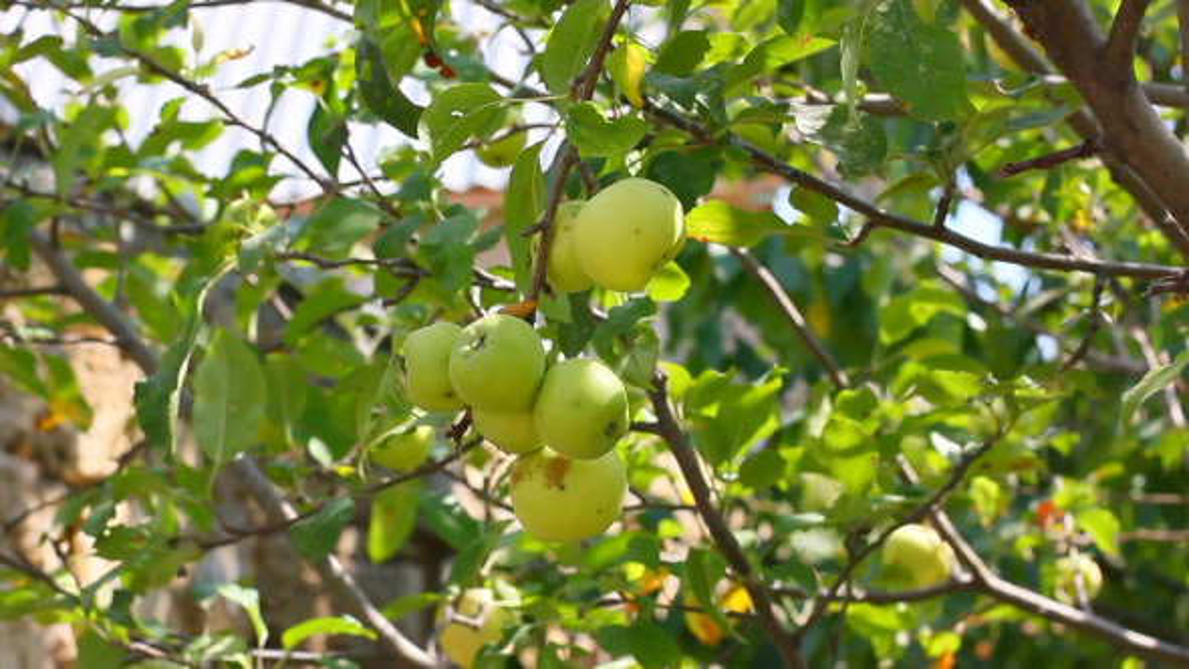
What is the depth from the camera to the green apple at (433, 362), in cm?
142.2
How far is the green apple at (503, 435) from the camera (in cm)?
141.9
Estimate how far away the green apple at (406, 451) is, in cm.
199.3
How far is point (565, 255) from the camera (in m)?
1.440
